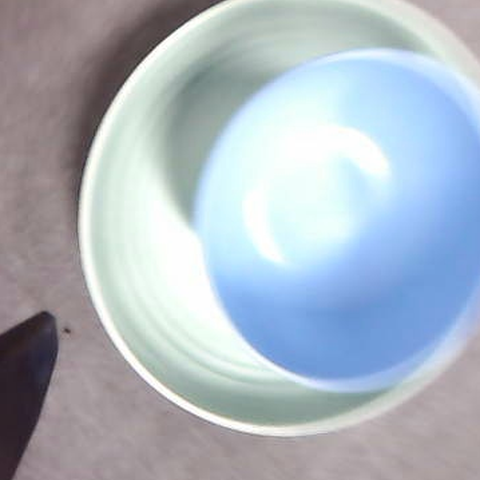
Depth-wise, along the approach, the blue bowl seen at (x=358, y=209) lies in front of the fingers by 17.2 centimeters.
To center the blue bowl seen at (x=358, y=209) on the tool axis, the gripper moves 3.6 centimeters to the right and 4.8 centimeters down.
